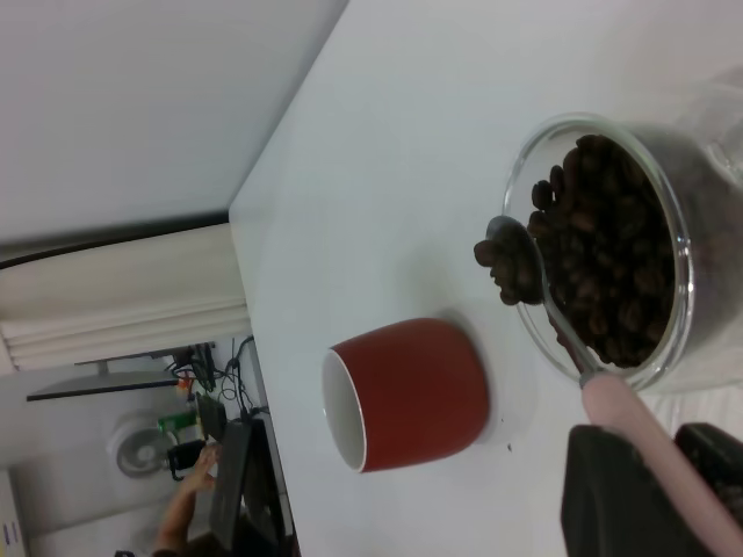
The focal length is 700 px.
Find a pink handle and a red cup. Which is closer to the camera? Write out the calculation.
Pink handle: pixel (723, 536), depth: about 10.8 cm
Red cup: pixel (403, 383), depth: about 42.0 cm
Depths: 10.8 < 42.0
Closer to the camera: pink handle
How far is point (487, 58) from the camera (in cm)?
38.8
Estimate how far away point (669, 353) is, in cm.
20.6
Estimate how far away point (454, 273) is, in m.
0.466
